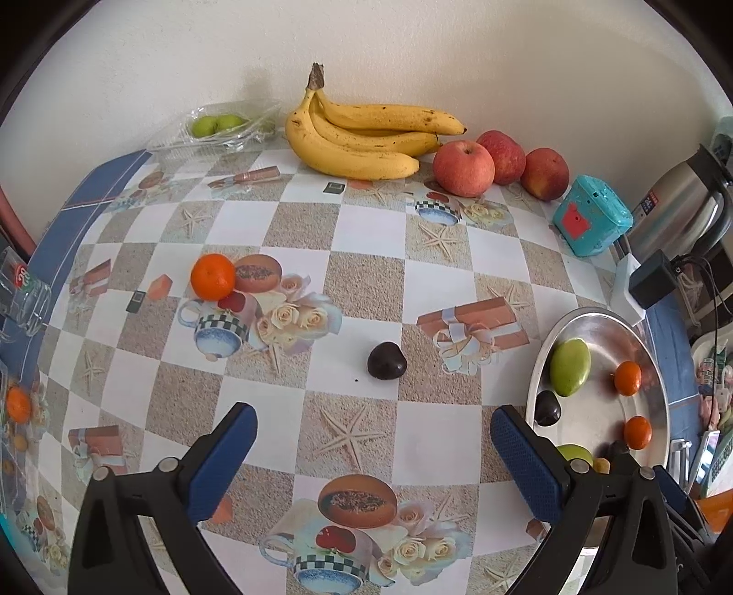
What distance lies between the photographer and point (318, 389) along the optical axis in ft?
0.630

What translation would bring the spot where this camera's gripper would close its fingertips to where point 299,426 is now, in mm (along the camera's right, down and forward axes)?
(-49, 36, 49)

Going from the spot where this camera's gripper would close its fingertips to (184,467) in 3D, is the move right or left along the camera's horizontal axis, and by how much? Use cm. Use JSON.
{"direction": "left", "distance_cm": 5.5}

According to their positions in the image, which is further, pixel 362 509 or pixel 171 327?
pixel 171 327

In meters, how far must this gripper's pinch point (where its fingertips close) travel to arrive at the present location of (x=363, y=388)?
0.066

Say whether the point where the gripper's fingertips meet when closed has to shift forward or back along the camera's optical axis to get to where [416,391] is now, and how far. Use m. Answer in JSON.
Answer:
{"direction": "forward", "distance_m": 0.067}

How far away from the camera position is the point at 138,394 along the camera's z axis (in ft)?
0.557

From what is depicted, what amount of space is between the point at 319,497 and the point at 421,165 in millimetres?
371

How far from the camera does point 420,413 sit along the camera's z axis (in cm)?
19.1

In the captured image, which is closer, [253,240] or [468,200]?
[253,240]

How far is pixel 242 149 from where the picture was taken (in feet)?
1.040

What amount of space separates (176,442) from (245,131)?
1.071 feet

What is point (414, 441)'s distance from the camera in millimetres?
181

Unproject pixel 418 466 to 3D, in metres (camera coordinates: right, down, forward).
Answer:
(0.032, 0.099, 0.174)

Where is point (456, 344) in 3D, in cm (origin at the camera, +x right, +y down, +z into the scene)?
(6.7, 1.7, 21.4)

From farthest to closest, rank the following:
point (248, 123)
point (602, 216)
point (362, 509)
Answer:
point (248, 123) > point (602, 216) > point (362, 509)

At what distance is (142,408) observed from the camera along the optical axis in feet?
0.543

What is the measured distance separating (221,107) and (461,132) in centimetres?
36.3

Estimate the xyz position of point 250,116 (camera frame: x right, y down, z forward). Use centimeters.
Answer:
(-17.7, -30.0, 30.1)

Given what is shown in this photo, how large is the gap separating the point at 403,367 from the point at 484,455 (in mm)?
92

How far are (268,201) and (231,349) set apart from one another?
0.162m

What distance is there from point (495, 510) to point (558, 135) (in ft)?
1.652

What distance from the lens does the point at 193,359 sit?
19.0cm

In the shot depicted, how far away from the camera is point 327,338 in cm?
20.9

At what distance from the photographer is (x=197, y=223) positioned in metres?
0.245

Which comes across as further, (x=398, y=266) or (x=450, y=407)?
(x=398, y=266)

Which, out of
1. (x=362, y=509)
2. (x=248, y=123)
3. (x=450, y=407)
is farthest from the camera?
(x=248, y=123)
